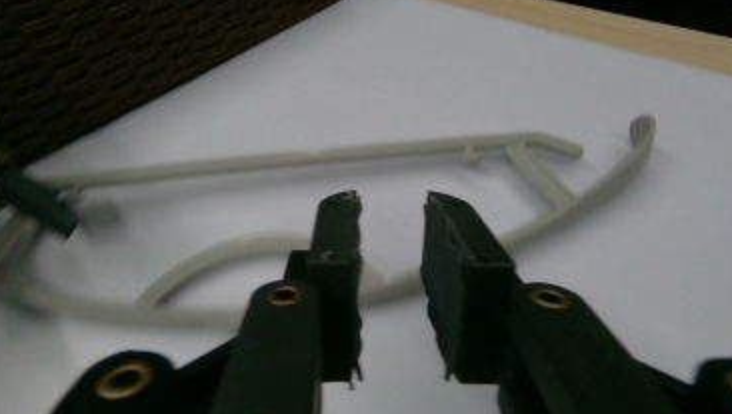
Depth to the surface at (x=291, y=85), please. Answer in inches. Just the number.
13.3
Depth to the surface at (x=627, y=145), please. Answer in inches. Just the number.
10.0
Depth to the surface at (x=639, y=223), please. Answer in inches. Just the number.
8.5
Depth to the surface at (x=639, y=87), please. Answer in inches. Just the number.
11.3
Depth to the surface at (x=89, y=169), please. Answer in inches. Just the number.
11.6
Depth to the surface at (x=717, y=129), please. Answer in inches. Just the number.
10.0
